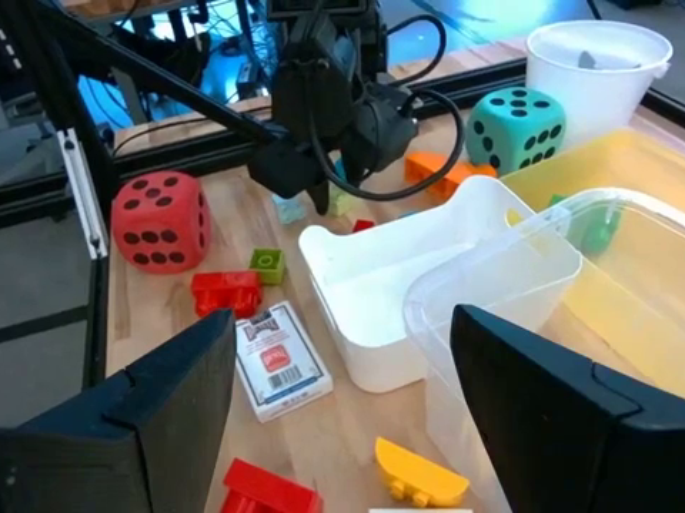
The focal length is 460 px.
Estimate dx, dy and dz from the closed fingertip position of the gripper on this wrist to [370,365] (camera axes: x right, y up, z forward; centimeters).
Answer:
(1.7, -6.2, 23.7)

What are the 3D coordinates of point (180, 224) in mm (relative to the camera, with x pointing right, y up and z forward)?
(-158, 31, 443)

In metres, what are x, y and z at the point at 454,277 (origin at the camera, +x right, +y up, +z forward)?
(0.064, -0.012, 0.275)

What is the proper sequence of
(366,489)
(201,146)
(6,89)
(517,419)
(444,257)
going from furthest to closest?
(6,89), (201,146), (444,257), (366,489), (517,419)

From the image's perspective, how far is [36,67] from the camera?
460 mm

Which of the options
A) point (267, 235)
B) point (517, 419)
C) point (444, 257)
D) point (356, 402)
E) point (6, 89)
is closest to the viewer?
point (517, 419)

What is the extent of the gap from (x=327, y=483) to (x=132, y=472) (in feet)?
1.012

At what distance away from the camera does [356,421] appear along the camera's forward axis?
0.364 metres

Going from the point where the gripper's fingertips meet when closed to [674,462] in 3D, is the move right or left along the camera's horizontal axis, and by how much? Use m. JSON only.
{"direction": "right", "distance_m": 0.033}

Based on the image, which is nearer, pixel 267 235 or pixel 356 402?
pixel 356 402

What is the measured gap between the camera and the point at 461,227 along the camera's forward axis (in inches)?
18.41

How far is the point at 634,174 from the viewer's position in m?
0.520

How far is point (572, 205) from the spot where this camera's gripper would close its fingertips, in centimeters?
25.6

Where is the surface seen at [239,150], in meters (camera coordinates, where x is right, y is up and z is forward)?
(-0.142, 0.145, 0.626)

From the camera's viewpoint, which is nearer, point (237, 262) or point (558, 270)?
point (558, 270)

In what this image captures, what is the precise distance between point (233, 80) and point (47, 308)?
4.412ft

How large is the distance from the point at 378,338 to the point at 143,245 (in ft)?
0.813

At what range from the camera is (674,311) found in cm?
32.6

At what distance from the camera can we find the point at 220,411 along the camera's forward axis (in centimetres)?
9.0

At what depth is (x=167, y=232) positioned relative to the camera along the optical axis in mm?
445

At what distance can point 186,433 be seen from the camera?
0.072 m

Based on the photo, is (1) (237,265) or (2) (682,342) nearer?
(2) (682,342)

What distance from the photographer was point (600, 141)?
51.6cm

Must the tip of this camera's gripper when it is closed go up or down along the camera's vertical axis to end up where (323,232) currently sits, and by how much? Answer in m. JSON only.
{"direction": "up", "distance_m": 0.039}

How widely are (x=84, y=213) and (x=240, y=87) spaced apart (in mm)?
1842

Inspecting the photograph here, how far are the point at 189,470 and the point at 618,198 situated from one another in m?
0.321

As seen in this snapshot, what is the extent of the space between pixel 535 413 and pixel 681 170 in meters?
0.513
